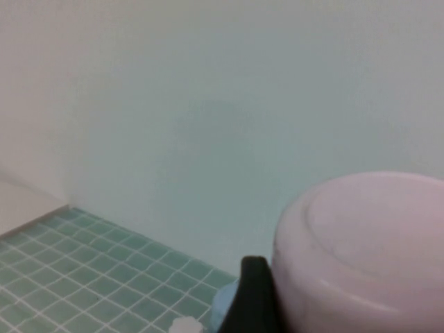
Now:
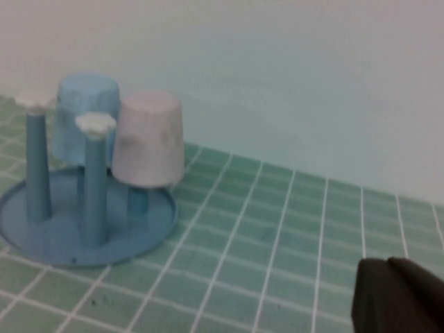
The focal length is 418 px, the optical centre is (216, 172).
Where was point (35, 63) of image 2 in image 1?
[190, 223]
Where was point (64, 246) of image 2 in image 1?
out of view
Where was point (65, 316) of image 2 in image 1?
out of view
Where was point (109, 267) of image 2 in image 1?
out of view
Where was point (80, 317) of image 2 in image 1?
out of view
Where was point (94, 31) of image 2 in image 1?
[242, 204]
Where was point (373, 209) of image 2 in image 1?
out of view
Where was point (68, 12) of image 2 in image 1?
[220, 186]
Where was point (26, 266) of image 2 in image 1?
out of view
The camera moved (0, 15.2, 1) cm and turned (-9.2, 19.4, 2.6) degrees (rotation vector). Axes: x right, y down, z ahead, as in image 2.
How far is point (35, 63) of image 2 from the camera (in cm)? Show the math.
In image 1: (190, 223)
Lens distortion: small
Corrected for the turn = (190, 223) rotated by (9.2, -19.4, -2.6) degrees = (40, 161)
Shift in y = 161 - 63 = 98 px
Pixels from centre = 161 - 172 = -11 px
Depth = (focal length * move down - pixels from centre * move ahead) / shift = (418 * 15.2 - (-11) * 1) / 98 = (6353.6 - (-11)) / 98 = 6364.6 / 98 = 64.9 cm
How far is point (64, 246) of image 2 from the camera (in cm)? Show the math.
In image 1: out of view, so can't triangulate
Depth: about 42.0 cm
